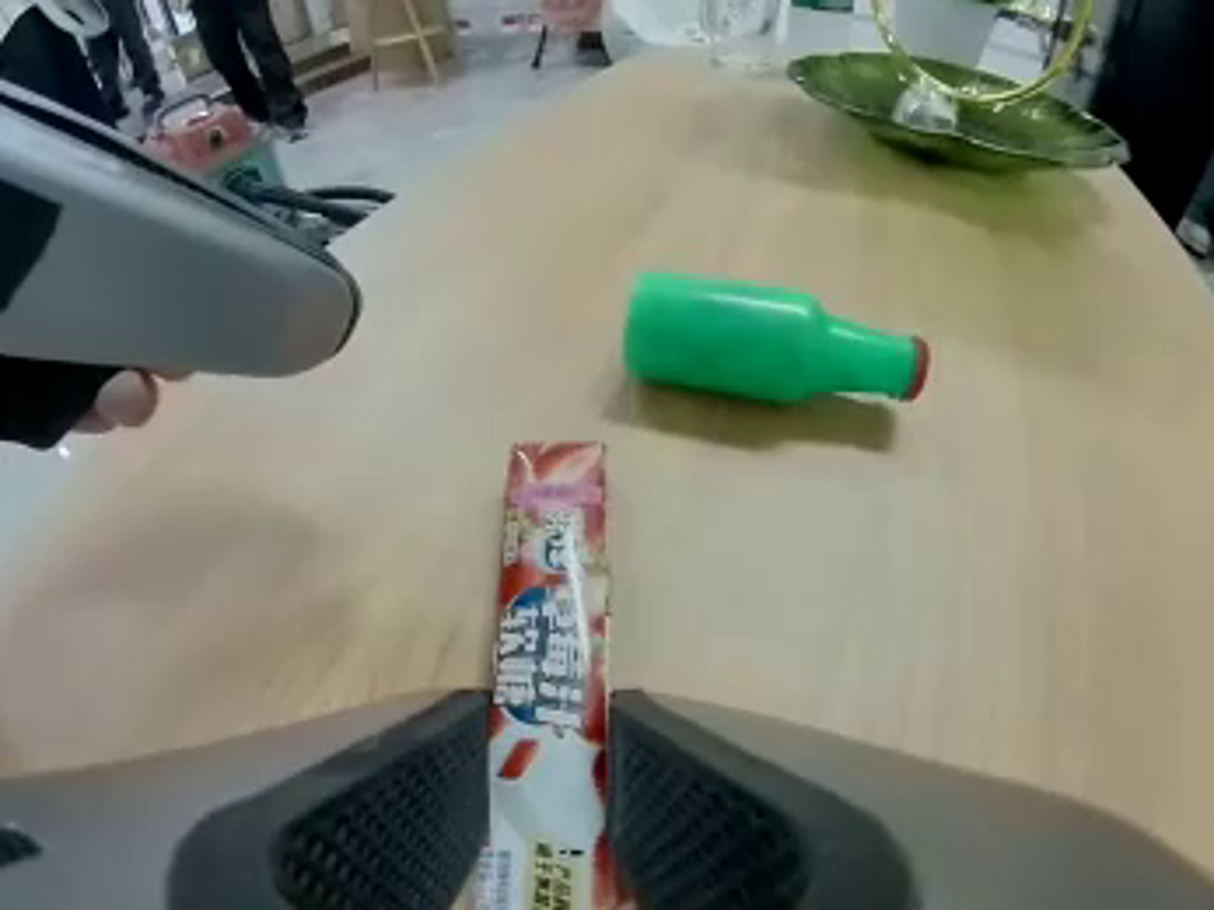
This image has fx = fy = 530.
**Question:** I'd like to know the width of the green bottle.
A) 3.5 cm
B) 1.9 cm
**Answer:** A

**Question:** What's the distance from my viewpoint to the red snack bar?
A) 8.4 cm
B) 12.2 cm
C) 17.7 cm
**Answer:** B

